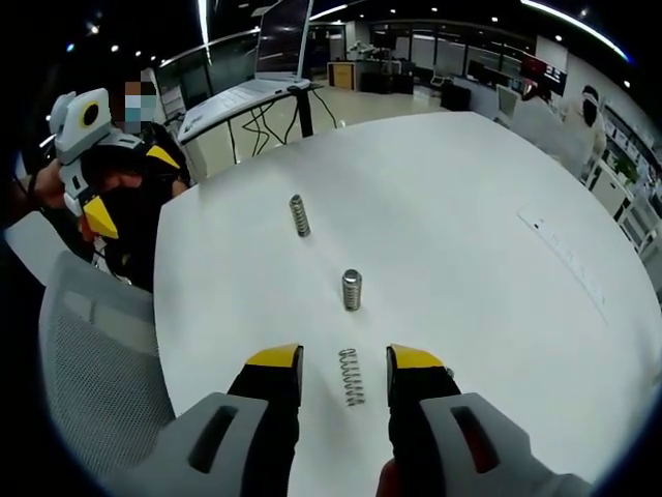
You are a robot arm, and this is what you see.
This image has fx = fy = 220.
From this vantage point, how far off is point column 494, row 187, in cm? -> Maybe 33.3 cm.
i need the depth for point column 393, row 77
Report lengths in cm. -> 350.2 cm or so.
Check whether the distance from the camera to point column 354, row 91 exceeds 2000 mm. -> yes
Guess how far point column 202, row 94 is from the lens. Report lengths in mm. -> Somewhere near 3710 mm.
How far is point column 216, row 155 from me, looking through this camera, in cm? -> 227.2 cm from the camera.
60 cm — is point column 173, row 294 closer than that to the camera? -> yes
